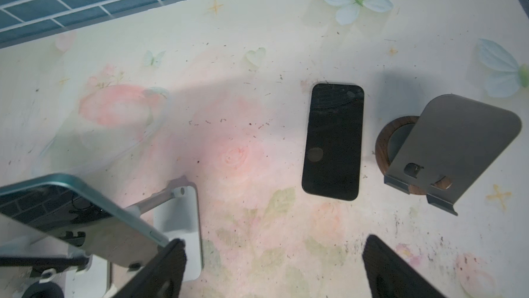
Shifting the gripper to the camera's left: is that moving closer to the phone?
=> no
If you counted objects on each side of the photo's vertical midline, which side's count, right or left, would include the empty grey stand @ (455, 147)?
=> right
